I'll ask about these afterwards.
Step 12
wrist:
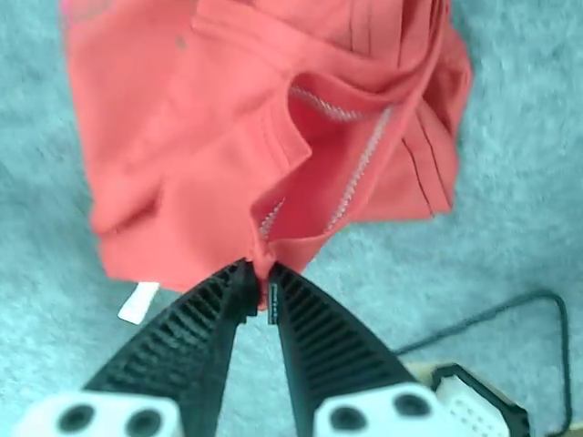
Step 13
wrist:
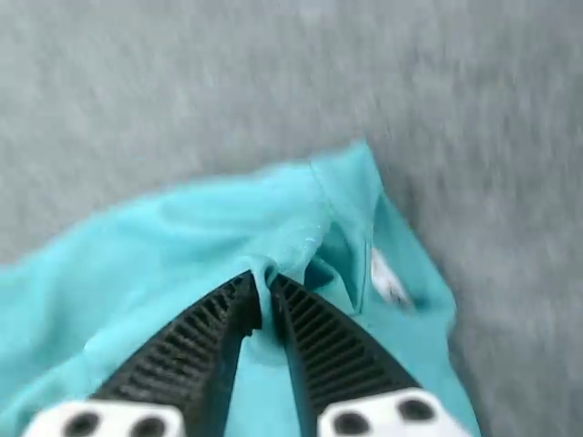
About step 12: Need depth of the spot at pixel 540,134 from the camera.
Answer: 7.8in
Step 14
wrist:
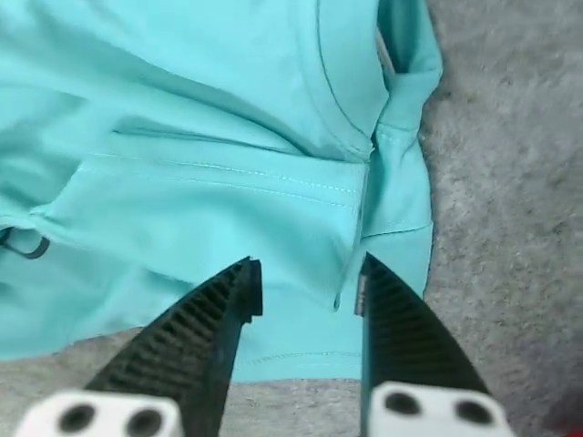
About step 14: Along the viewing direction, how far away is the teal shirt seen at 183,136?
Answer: 6.5in
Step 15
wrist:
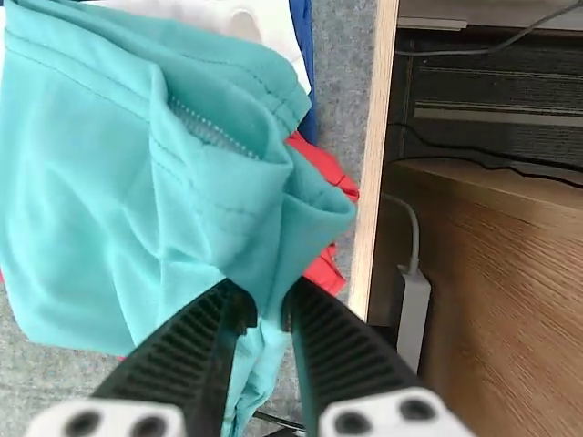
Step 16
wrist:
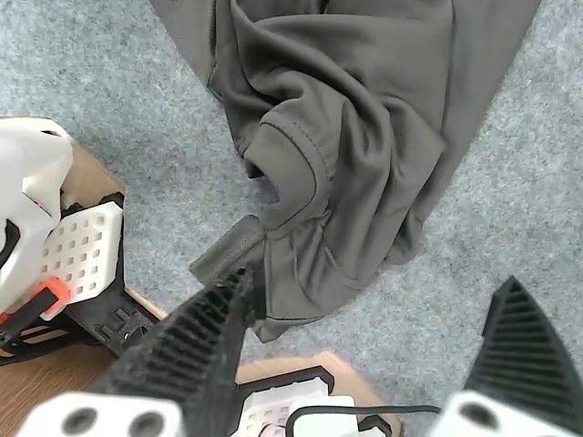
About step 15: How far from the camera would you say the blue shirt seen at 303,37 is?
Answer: 8.1in
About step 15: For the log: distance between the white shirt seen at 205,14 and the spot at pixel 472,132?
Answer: 30.5in
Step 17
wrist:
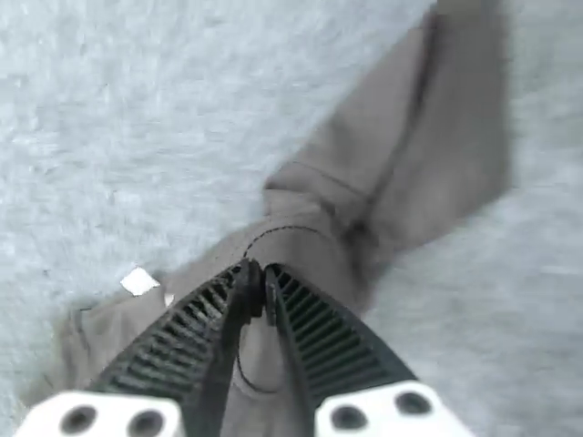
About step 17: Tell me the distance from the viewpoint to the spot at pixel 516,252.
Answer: 7.5in
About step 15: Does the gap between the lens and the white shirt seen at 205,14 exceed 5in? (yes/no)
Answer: yes
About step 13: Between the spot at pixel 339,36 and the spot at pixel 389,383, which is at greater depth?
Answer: the spot at pixel 339,36
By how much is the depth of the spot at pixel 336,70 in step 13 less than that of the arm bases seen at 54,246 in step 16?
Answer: 2.5in
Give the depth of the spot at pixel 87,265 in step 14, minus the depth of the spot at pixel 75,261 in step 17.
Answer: -2.4in
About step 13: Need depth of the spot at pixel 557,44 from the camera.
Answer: 6.9in
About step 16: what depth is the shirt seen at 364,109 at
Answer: 8.7in
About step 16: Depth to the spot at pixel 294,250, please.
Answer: 9.8in
